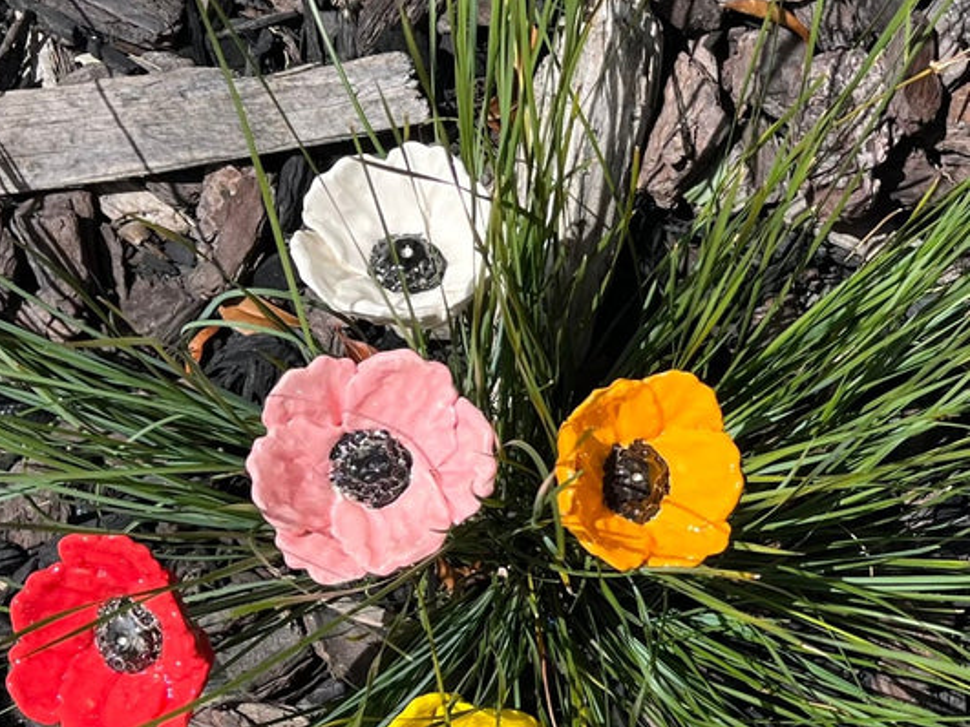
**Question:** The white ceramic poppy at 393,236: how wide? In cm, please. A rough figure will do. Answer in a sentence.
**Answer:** The white ceramic poppy at 393,236 is roughly 8 cm across.

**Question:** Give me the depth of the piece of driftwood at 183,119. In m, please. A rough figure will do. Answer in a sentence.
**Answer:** Relative to the camera, the piece of driftwood at 183,119 sits at a depth of 0.78 m.

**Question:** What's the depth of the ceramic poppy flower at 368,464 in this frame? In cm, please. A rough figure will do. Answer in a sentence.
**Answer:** The z-distance from the camera to the ceramic poppy flower at 368,464 is 62 cm.

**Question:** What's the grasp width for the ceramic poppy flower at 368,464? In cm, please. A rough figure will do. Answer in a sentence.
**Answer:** The true width of the ceramic poppy flower at 368,464 is 8 cm.

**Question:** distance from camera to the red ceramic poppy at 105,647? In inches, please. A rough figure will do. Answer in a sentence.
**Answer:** The range from the camera to the red ceramic poppy at 105,647 is 26 in.

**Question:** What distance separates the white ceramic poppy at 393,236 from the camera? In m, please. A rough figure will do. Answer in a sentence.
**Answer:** Looking through the camera, the white ceramic poppy at 393,236 is about 0.69 m away.

